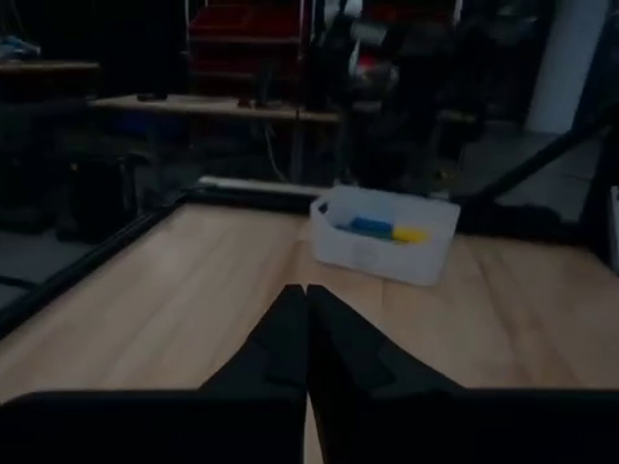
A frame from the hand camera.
Prompt: For point x=218, y=59 and point x=128, y=304, how much farther from the camera is the first in inches? A rough figure will do.
Response: approximately 119 inches

Prompt: For point x=582, y=212 and point x=284, y=268, how much farther from the camera is the first in inches? A rough figure will do.
Response: approximately 6 inches

Prompt: For point x=312, y=164 and point x=155, y=233, how much farther from the camera is the first in inches? A rough figure will do.
Response: approximately 97 inches

Prompt: Compute the depth of point x=16, y=250 in camera coordinates. Answer in inches. A rough figure will do.
Response: approximately 85 inches

Prompt: How far apart are point x=582, y=212 and point x=155, y=233 in real space, point to point in inches? A rough figure will do.
Response: approximately 28 inches

Prompt: Distance from point x=312, y=164 to point x=16, y=250 in inches? A rough figure will do.
Response: approximately 78 inches

